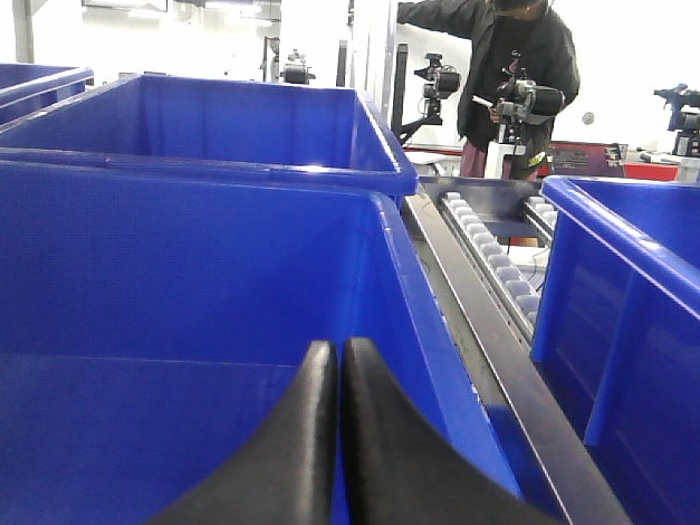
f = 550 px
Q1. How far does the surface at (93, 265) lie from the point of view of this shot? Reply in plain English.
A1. The surface at (93, 265) has a depth from the camera of 42.3 cm.

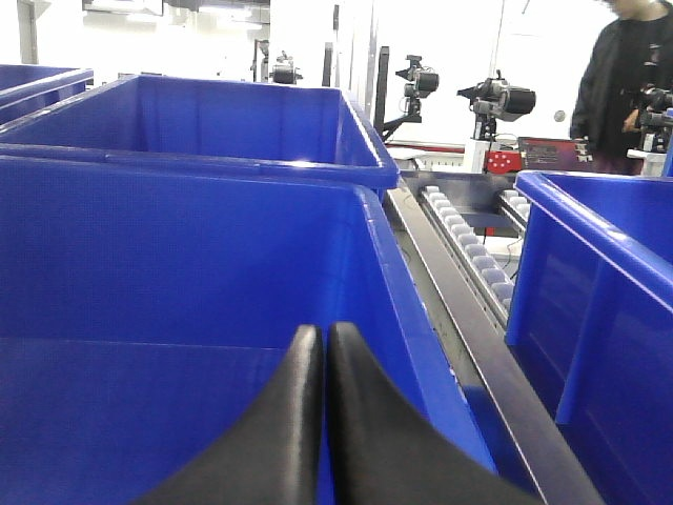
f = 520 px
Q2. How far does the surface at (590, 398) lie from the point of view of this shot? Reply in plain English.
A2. The surface at (590, 398) has a depth from the camera of 37.8 cm.

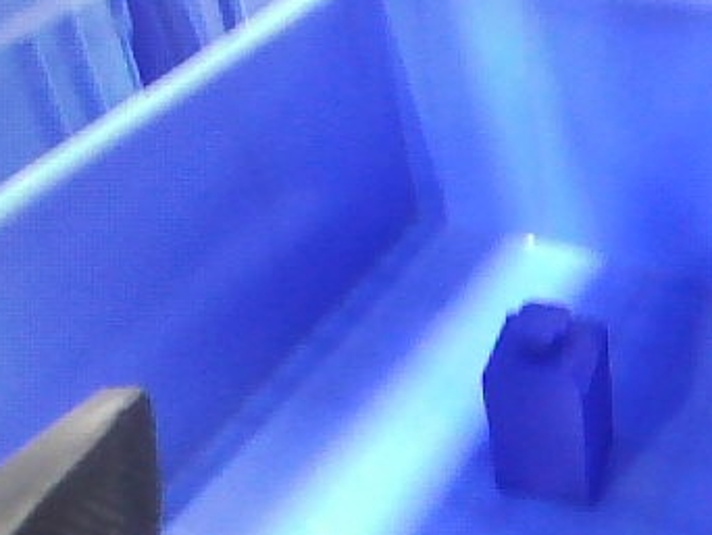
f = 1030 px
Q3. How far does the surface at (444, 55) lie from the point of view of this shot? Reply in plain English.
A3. The surface at (444, 55) has a depth from the camera of 55.5 cm.

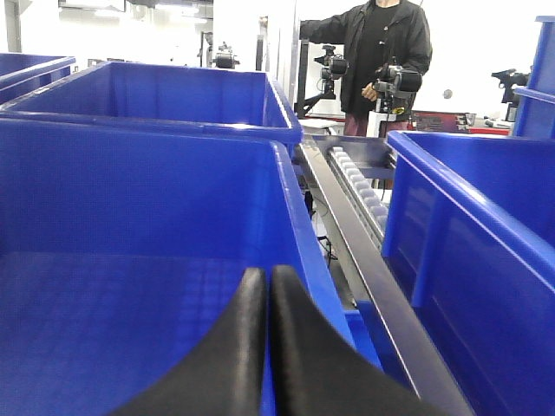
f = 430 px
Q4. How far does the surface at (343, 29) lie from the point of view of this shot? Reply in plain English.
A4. The surface at (343, 29) has a depth from the camera of 251.8 cm.

